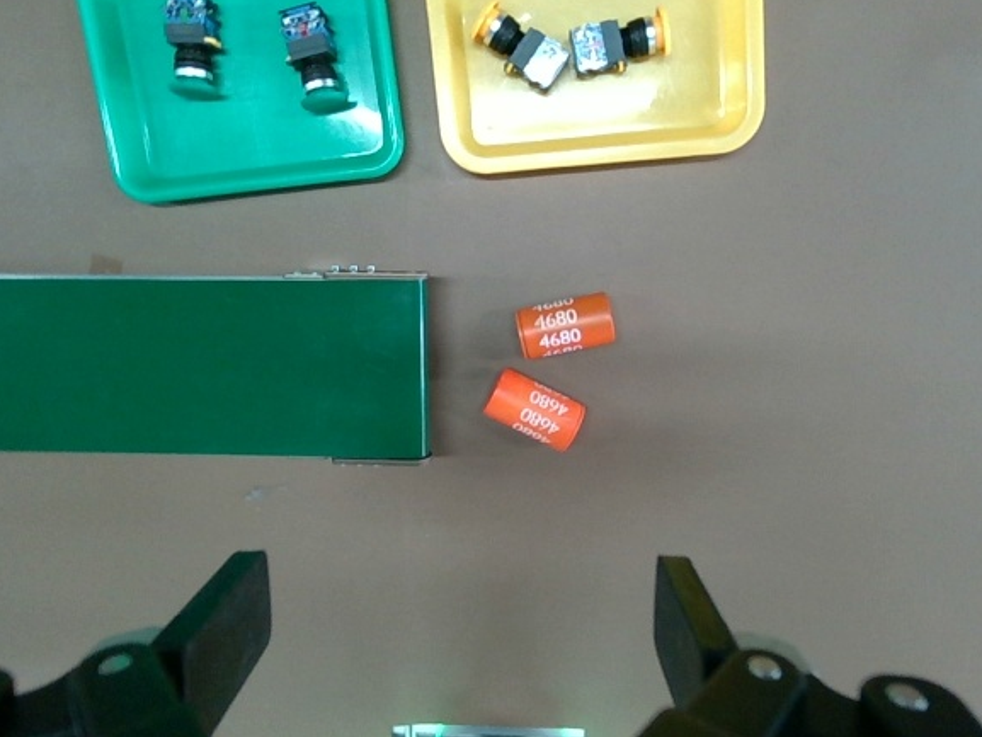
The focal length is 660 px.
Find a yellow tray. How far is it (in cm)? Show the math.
Location: (610, 126)
Opposite edges: (433, 48), (763, 43)
Size in the image = sqrt((763 - 433)^2 + (48 - 43)^2) = 330 px
Physical size: about 26.6 cm
Distance from the camera = focal length * physical size / size in the image = 660 * 26.6 / 330 = 53.2 cm
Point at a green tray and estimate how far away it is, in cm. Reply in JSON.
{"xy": [237, 152], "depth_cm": 57.5}
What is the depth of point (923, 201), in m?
0.56
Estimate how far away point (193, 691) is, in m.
0.12
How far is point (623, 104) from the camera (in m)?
0.56
